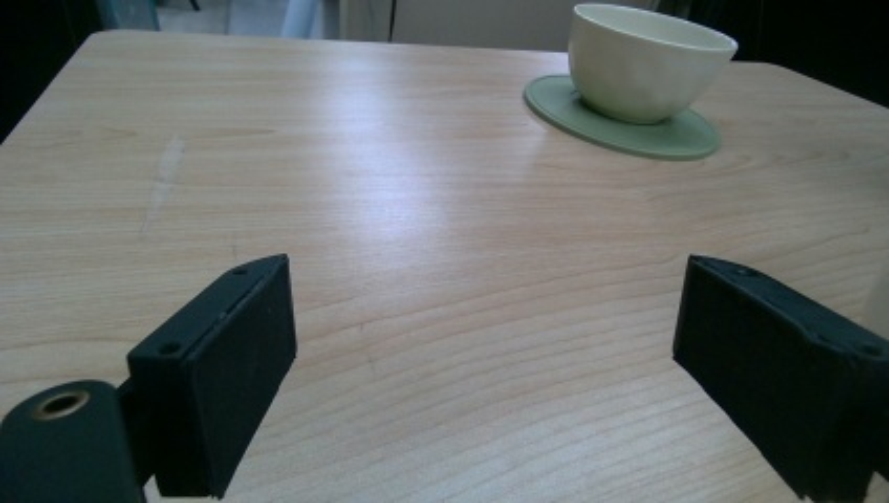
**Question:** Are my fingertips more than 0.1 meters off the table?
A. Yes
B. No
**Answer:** B.

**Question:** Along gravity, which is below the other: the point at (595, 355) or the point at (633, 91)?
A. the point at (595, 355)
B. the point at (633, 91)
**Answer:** A.

